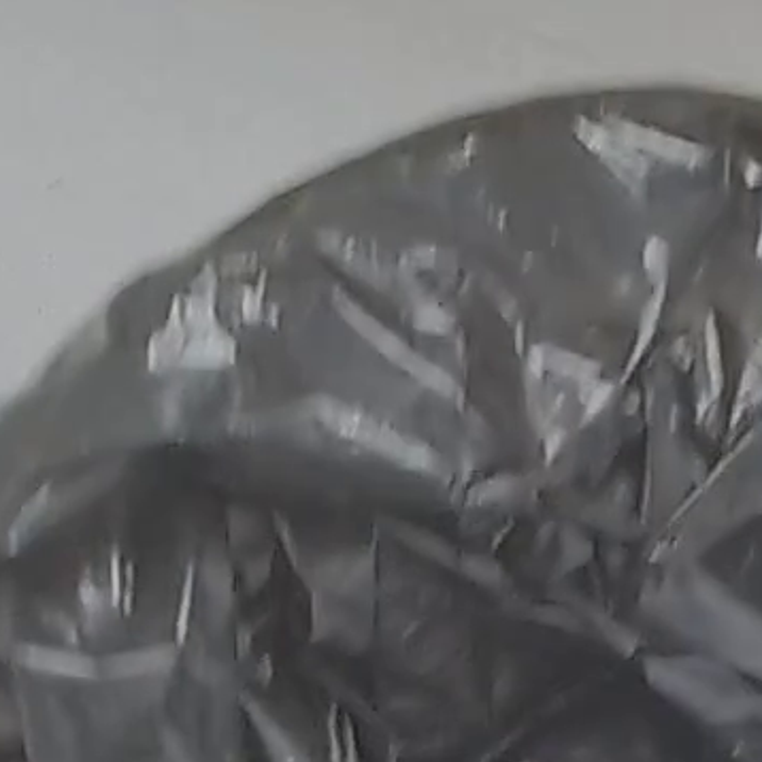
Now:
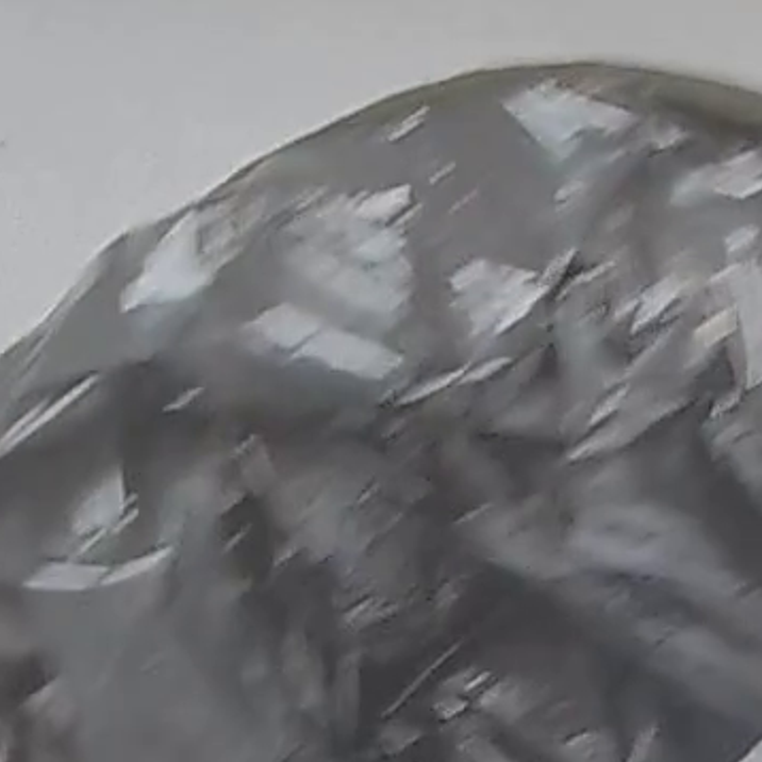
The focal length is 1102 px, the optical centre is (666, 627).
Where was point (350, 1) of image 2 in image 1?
[414, 57]
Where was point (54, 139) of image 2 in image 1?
[108, 180]
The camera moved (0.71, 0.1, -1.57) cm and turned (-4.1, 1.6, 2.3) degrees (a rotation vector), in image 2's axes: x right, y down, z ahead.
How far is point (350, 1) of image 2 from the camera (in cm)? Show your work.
Same point in image 1: (414, 57)
Lens distortion: too large to triangulate
Estimated depth ~ 45.2 cm
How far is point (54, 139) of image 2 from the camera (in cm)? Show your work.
Same point in image 1: (108, 180)
Lens distortion: too large to triangulate
Estimated depth ~ 41.8 cm
